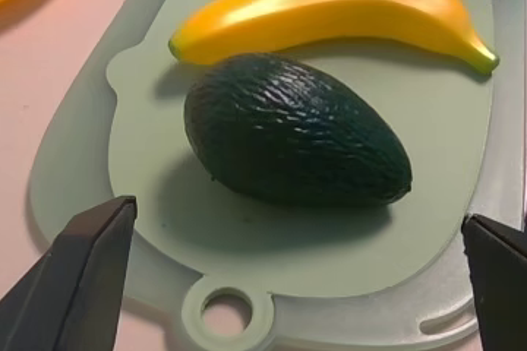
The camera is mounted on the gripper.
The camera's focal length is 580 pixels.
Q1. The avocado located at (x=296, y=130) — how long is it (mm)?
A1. around 93 mm

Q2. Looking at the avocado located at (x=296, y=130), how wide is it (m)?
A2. 0.05 m, roughly.

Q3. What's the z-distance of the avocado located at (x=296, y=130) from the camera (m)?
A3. Roughly 0.21 m.

